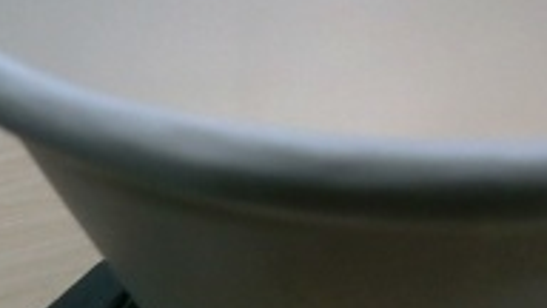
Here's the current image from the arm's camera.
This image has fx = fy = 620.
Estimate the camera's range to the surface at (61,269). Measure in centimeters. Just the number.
18.3
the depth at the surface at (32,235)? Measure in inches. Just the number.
7.8
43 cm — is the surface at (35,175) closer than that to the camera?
Yes.
